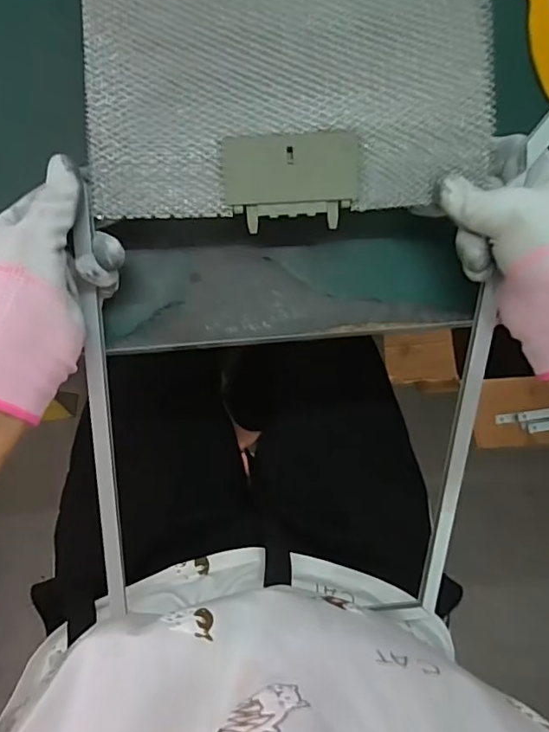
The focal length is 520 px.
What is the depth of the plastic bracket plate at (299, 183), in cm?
33.0
